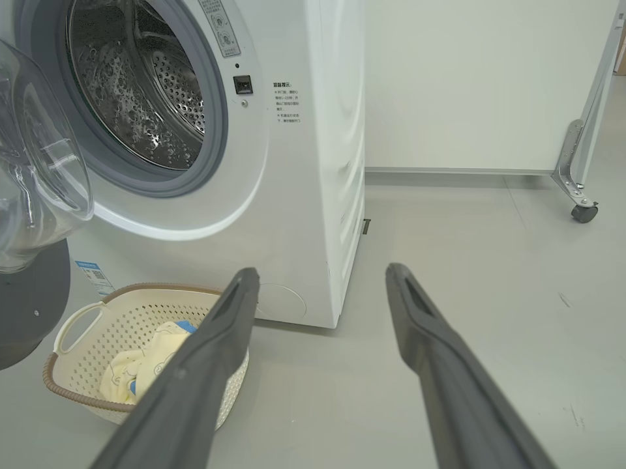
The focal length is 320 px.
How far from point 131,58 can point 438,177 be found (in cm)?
97.0

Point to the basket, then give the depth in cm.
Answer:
[96,338], 57.9 cm

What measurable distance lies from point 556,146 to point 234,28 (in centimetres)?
99.8

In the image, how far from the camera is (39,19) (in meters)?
0.426

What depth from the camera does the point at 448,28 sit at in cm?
83.0

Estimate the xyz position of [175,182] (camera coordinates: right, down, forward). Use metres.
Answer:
(-0.223, -0.085, 0.532)

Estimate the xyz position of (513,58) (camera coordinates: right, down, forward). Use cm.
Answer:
(53.5, -46.9, 83.7)

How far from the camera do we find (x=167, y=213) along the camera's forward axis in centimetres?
58.2

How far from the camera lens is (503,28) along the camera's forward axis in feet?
2.636

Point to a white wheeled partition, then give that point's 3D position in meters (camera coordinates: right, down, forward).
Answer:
(578,162), at (0.812, -0.221, 0.956)

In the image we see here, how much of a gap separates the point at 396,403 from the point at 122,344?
51.2cm

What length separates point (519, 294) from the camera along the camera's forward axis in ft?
2.263

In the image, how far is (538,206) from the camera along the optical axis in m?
0.950

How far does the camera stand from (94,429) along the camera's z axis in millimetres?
550

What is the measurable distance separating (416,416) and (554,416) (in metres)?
0.212

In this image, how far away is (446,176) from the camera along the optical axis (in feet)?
3.800

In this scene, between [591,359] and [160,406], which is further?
[591,359]

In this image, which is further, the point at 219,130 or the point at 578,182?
the point at 578,182

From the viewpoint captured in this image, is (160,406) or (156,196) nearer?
(160,406)
